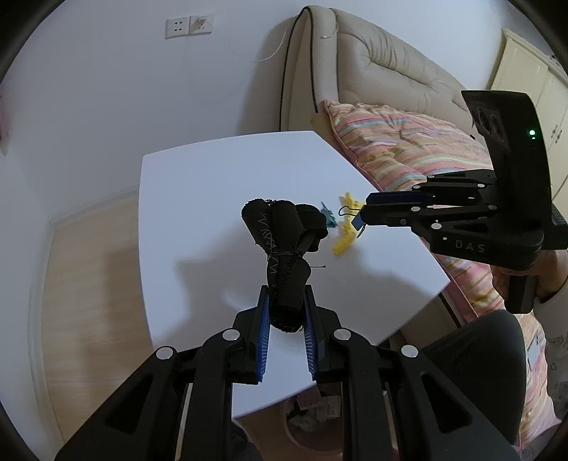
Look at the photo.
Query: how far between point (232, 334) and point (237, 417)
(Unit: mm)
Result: 114
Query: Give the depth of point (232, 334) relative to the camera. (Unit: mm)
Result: 76
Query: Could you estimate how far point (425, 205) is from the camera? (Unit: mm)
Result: 143
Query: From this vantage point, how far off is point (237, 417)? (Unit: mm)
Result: 125
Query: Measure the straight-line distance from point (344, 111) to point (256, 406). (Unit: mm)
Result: 735
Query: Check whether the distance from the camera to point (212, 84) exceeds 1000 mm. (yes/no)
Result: No
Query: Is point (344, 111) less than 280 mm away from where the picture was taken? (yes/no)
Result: No
